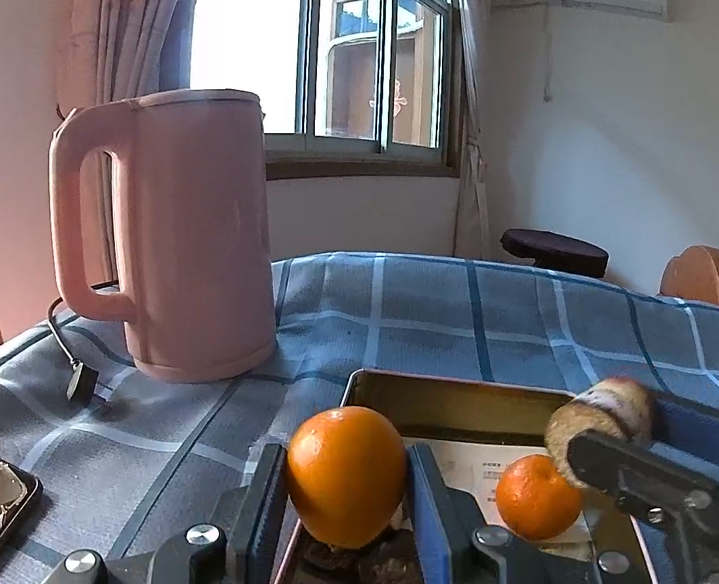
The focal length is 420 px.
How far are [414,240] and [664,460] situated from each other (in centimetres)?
212.9

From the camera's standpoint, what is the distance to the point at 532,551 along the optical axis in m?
0.066

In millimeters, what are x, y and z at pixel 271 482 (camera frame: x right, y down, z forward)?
(-22, 46, 93)

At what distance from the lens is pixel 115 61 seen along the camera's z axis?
691 millimetres

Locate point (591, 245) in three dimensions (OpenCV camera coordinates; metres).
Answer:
(1.334, -0.304, 2.129)

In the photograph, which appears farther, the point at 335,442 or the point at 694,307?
the point at 694,307

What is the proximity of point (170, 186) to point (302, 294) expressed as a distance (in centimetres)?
20.0

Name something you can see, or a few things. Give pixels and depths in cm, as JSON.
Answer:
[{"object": "pink electric kettle", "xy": [184, 234], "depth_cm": 28.5}, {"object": "pink metal tray", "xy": [447, 400], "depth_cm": 25.4}, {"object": "blue checked tablecloth", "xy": [474, 315], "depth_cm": 41.2}]

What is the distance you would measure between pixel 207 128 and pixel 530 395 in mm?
285

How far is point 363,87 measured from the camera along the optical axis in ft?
5.758

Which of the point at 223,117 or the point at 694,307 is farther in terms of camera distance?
the point at 694,307

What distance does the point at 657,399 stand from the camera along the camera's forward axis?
11.2 cm

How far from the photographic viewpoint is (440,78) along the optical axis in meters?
2.173

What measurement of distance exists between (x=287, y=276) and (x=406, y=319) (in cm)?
14.4

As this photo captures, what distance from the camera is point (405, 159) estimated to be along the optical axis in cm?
198.8

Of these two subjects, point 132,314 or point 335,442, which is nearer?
point 335,442

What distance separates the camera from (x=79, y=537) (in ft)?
0.495

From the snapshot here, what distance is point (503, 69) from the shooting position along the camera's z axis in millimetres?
2351
